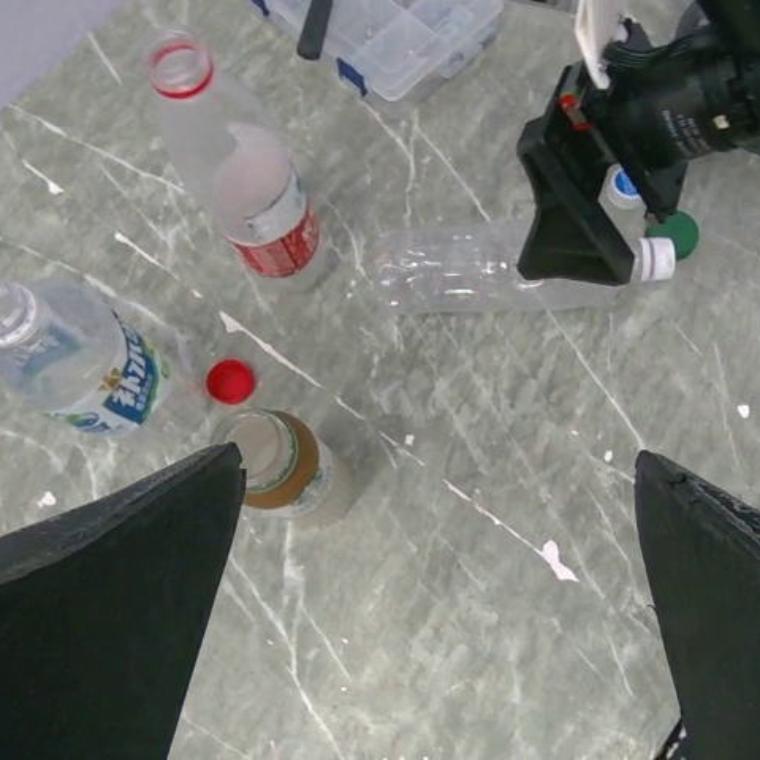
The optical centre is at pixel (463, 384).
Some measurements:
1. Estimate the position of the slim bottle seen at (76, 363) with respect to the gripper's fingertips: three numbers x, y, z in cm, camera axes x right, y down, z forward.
-19.3, -2.8, 19.9
